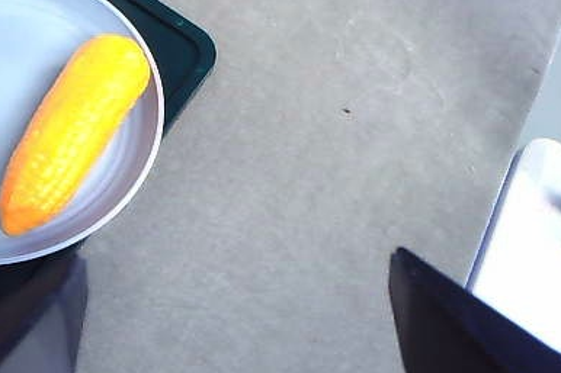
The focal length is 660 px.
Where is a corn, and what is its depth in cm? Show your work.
Pixel: (79, 116)
Edge pixels: (3, 229), (130, 39)
Size in pixels = sqrt((130 - 3)^2 + (229 - 39)^2) = 229 px
Real size ≈ 13.8 cm
Distance from the camera = focal length * real size / size in pixels = 660 * 13.8 / 229 = 39.8 cm
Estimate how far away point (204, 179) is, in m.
0.441
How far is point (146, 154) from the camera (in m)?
0.409
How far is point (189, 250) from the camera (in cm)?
41.5
